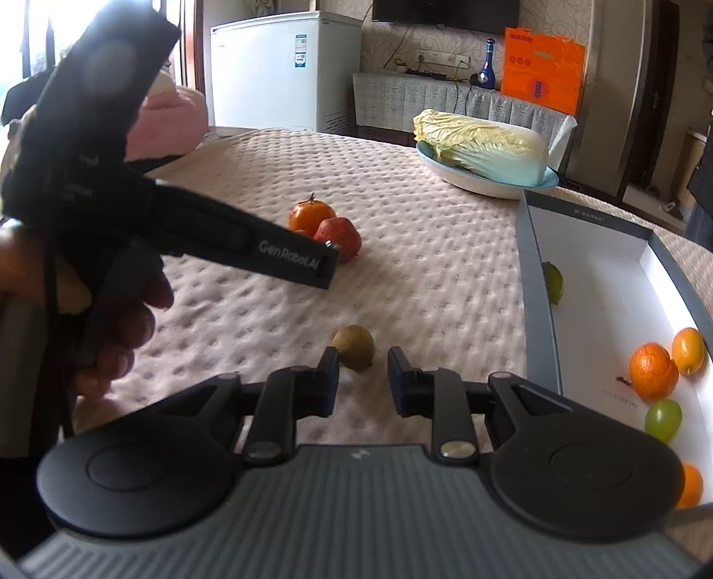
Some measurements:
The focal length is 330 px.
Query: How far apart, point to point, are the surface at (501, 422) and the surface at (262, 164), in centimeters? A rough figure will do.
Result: 44 cm
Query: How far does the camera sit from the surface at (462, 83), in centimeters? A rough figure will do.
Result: 156 cm
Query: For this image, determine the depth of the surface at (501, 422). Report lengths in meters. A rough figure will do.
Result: 0.07 m
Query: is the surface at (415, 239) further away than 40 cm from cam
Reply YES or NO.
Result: NO
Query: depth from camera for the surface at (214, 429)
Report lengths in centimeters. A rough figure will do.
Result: 6 cm
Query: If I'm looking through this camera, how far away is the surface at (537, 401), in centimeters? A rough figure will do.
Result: 7 cm
